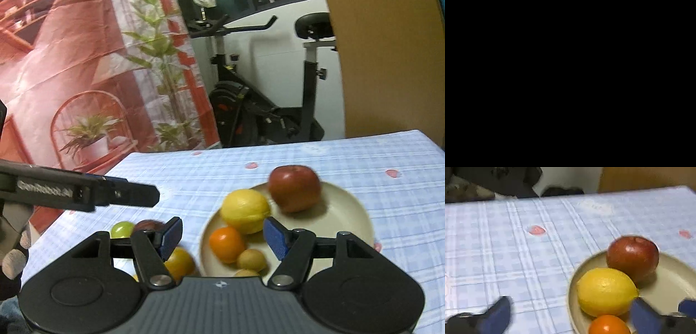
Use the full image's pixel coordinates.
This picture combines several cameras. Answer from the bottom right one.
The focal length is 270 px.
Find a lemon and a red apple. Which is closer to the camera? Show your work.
Lemon: pixel (605, 292), depth ≈ 26.7 cm
Red apple: pixel (632, 258), depth ≈ 30.9 cm
Depths: 26.7 < 30.9
Answer: lemon
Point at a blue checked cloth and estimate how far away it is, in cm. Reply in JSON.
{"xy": [466, 254], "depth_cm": 33.8}
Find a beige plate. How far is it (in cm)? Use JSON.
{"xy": [690, 283], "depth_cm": 35.0}
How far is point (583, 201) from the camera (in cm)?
49.6
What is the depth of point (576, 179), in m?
1.324
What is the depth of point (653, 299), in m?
0.323
